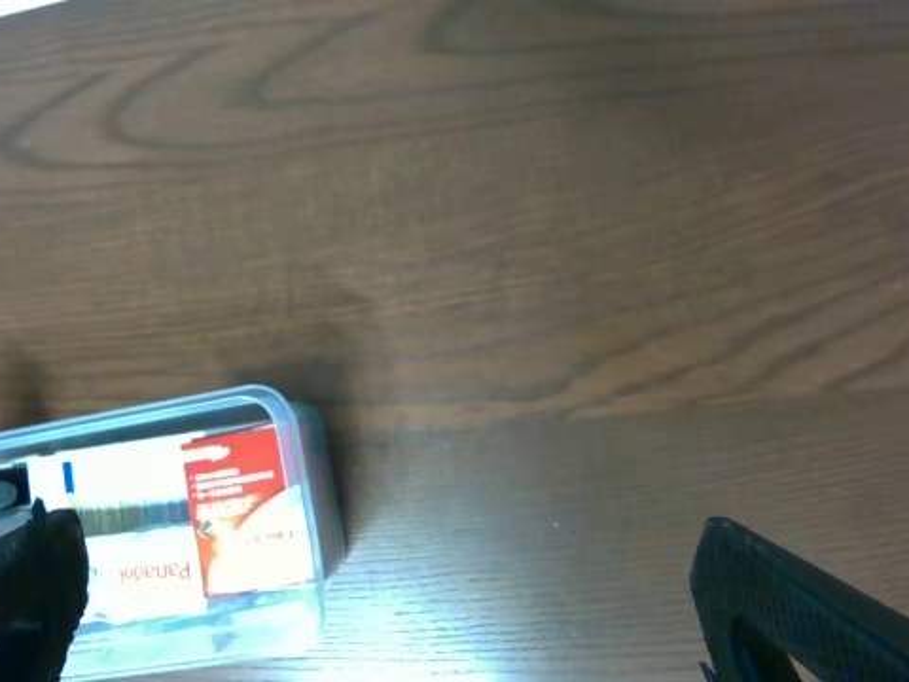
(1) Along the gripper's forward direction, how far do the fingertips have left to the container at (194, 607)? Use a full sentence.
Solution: The approach depth from the fingertips to the container at (194, 607) is about 184mm.
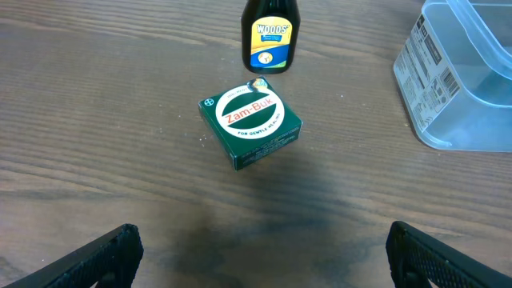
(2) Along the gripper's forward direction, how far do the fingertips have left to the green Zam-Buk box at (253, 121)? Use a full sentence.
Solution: The approach depth from the fingertips to the green Zam-Buk box at (253, 121) is about 126mm.
